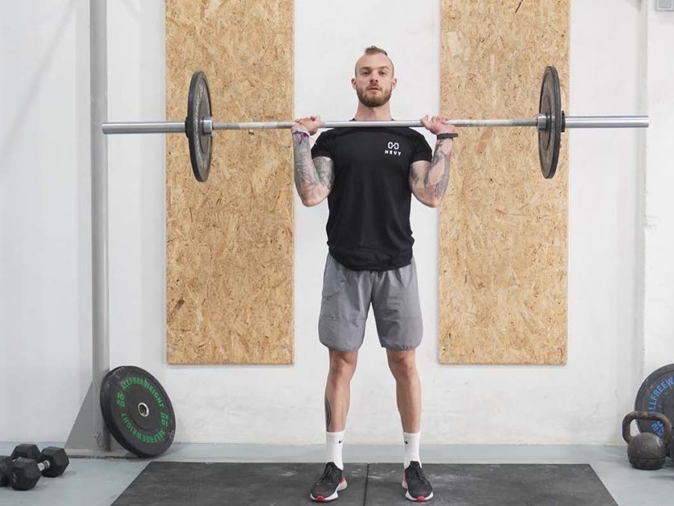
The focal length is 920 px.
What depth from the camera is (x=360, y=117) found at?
3153 millimetres

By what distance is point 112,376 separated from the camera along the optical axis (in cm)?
361

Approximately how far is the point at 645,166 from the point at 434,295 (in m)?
1.00

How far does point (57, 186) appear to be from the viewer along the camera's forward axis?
3.86 metres

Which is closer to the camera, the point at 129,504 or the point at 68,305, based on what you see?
the point at 129,504

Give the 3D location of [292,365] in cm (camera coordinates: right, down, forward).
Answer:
(-19, 47, 384)

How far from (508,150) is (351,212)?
98cm

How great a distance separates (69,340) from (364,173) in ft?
5.25

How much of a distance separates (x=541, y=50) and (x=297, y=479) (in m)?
1.94

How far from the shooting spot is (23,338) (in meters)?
3.89

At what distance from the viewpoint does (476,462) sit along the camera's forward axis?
350cm

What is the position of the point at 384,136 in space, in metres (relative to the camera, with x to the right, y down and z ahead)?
(0.16, -0.39, 3.10)

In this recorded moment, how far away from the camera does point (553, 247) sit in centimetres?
374

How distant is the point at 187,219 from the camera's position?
3.82 meters

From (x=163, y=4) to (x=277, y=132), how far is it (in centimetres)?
71

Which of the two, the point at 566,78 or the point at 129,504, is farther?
the point at 566,78

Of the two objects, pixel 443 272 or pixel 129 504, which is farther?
pixel 443 272

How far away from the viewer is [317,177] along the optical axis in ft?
10.0

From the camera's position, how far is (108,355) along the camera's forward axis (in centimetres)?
377

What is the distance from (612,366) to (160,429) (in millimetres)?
1851

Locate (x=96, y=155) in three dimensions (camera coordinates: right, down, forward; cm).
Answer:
(-94, -38, 360)
